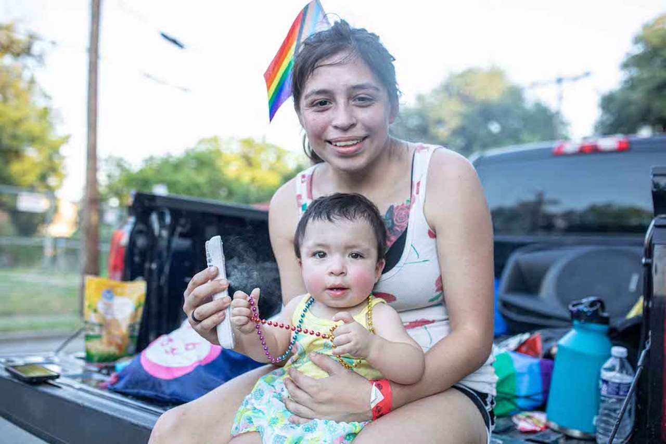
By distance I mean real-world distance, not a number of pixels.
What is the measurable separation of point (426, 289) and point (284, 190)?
0.65 metres

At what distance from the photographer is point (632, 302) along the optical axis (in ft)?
10.2

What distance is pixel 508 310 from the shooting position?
3.45m

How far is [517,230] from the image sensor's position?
430 centimetres

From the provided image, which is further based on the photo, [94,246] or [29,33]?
[29,33]

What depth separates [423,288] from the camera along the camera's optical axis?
178 centimetres

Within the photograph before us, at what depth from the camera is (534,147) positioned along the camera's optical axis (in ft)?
14.2

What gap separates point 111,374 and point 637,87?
2687cm

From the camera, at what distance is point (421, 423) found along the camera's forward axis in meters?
1.46

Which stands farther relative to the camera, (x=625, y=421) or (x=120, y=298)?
(x=120, y=298)

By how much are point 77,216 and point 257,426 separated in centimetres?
1617

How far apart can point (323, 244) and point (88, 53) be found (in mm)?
11519

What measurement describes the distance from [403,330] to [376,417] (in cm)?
24

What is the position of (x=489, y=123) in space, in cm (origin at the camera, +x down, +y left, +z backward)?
(-746, -1189, -4359)

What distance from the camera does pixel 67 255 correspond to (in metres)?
16.1

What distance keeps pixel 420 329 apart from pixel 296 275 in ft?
1.51

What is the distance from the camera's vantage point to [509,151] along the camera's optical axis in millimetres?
4438

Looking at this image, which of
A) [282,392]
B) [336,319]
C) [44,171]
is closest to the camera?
[336,319]

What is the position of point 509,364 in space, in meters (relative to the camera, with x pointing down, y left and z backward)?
(0.60, -0.74, -2.41)

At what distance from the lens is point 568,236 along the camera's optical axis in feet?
13.1

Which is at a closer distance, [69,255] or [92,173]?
[92,173]

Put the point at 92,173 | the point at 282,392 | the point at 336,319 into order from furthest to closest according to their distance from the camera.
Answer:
the point at 92,173
the point at 282,392
the point at 336,319

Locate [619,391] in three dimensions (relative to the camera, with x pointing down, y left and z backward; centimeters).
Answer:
(60, -102, -204)
